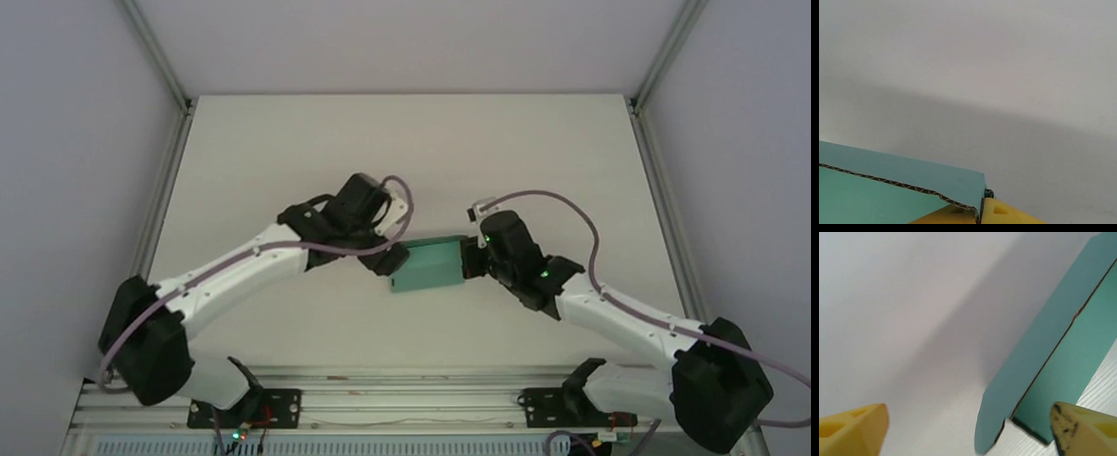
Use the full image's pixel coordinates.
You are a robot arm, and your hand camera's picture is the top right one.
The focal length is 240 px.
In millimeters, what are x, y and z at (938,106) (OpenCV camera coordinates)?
(-30, -5, 253)

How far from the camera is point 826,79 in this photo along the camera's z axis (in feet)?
1.010

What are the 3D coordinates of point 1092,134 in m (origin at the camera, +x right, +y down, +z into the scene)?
(0.111, 0.020, 0.204)

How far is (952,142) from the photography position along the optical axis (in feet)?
0.759

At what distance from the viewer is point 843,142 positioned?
0.260m

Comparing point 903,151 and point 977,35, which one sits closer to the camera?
point 903,151

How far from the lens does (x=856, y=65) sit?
1.007 feet

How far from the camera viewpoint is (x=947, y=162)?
0.223 metres

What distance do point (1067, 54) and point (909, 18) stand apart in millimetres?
207

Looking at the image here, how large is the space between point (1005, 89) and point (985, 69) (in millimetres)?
35

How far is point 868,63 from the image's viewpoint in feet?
0.997

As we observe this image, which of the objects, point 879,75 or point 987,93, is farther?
point 879,75

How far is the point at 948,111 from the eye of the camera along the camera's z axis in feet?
0.813

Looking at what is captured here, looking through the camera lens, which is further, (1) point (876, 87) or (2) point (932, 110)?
(1) point (876, 87)

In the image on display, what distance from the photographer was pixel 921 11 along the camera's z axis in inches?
12.74

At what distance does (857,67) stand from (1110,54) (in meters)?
0.292

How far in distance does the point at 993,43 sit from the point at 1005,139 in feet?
0.382
